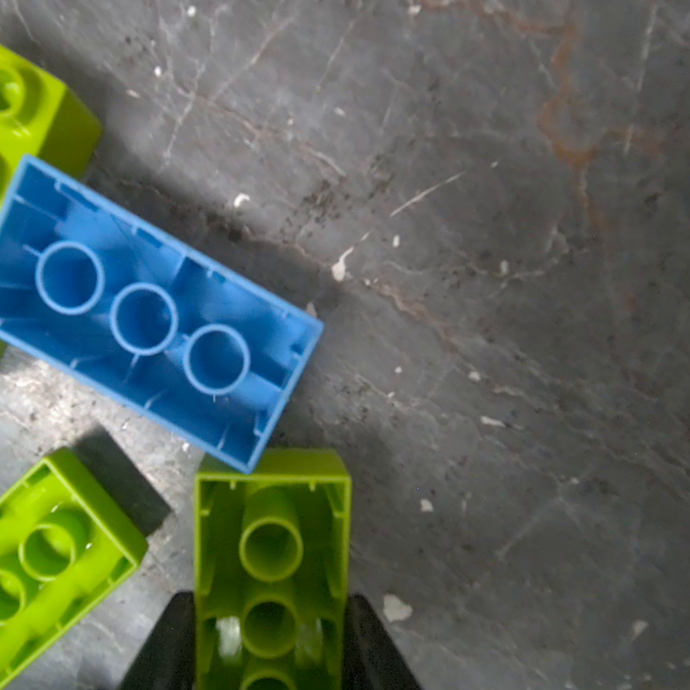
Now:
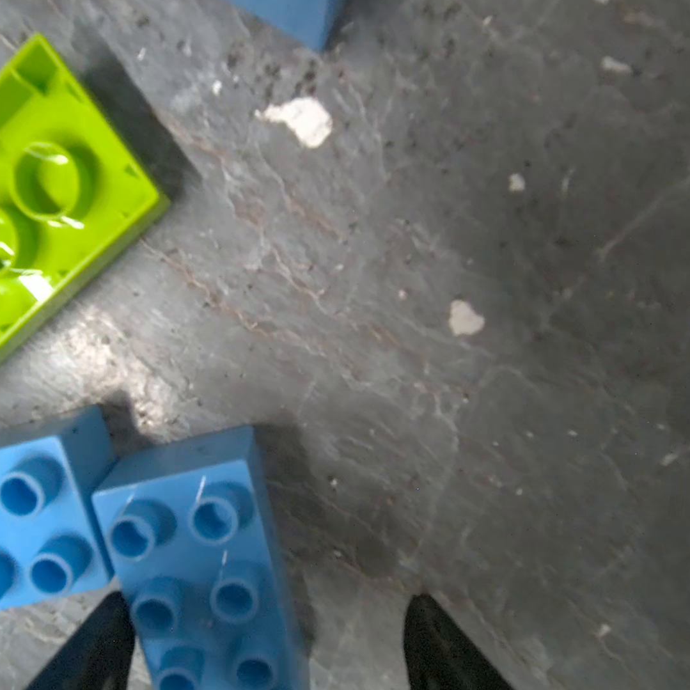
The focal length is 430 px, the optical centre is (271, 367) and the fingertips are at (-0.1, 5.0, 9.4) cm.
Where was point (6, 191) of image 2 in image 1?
[17, 557]
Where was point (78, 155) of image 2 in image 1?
[75, 519]
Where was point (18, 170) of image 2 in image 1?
[27, 541]
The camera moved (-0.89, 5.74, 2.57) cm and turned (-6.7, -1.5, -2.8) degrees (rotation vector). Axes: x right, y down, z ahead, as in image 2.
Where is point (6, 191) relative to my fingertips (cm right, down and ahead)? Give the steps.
Match in image 1: (17, 557)
Lens distortion: small, but non-square pixels can throw off triangulation
Estimated depth ≈ 8.4 cm
Right of the camera ≈ -5.2 cm
Down from the camera ≈ -3.2 cm
From the fingertips = (right, down, depth) - fingertips = (-5.2, -3.2, 8.4) - (-0.1, 5.0, 9.4) = (-5.1, -8.2, -1.0) cm
Between the fingers? no
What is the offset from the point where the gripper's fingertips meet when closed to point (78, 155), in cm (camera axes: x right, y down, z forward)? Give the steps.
Match in image 1: (75, 519)
Lens distortion: small, but non-square pixels can throw off triangulation
Estimated depth ≈ 8.1 cm
Right of the camera ≈ -3.7 cm
Down from the camera ≈ -3.8 cm
From the fingertips = (right, down, depth) - fingertips = (-3.7, -3.8, 8.1) - (-0.1, 5.0, 9.4) = (-3.6, -8.8, -1.3) cm
Between the fingers? no
